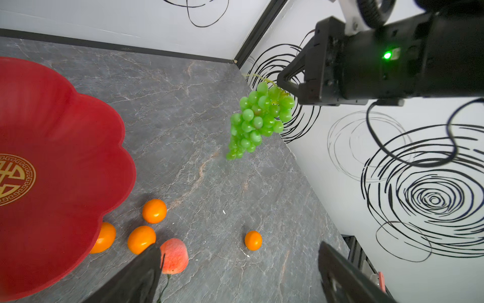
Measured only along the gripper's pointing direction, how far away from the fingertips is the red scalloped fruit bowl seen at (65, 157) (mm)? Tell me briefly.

Roughly 142 millimetres ahead of the tips.

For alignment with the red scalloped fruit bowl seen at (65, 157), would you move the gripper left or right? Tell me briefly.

Left, judging by the image.

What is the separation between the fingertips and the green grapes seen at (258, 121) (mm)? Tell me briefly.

198 millimetres away.

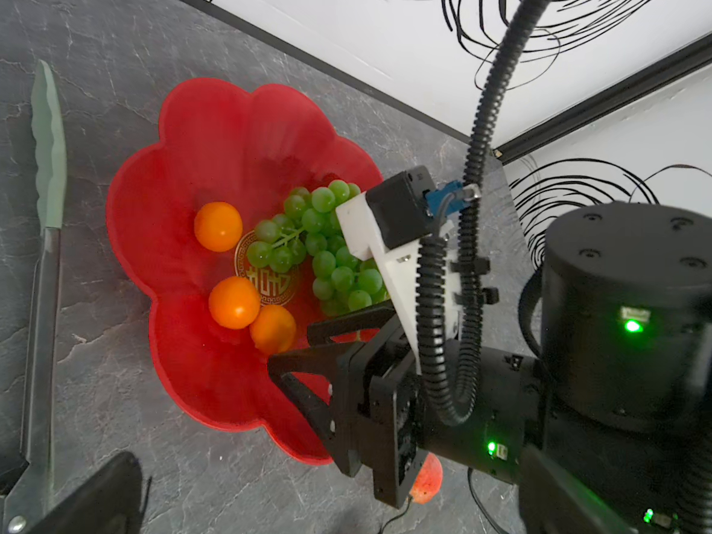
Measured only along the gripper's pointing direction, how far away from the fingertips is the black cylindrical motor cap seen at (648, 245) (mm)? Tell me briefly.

Roughly 57 millimetres ahead of the tips.

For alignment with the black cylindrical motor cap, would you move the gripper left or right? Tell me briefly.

Right, judging by the image.

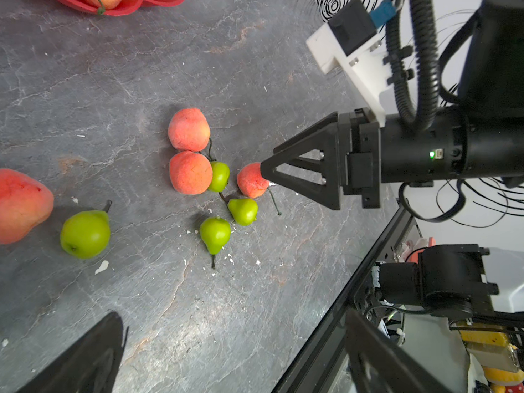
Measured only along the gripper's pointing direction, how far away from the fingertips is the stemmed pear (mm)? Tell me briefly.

Roughly 75 millimetres ahead of the tips.

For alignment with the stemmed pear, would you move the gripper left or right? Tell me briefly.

Left, judging by the image.

